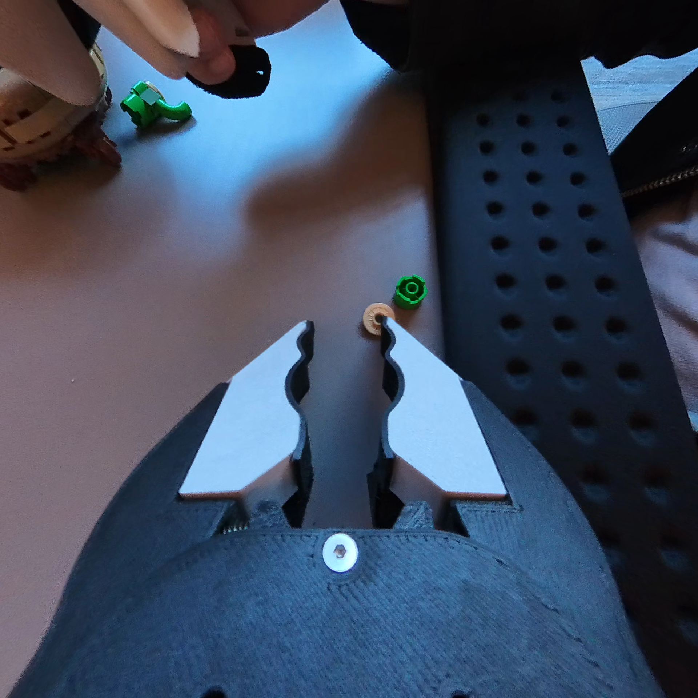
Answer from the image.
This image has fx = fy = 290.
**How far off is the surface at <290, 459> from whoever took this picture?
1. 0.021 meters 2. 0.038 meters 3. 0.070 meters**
3.

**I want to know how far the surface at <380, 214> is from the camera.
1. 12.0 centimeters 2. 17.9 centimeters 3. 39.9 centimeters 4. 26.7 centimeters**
2.

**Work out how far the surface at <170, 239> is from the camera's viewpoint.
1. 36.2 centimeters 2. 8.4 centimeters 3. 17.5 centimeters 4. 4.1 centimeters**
3.

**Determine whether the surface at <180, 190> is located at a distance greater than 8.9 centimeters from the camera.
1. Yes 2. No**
1.

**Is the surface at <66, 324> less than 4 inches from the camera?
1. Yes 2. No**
2.

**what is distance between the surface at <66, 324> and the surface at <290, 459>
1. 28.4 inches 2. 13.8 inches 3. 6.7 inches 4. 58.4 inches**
3.

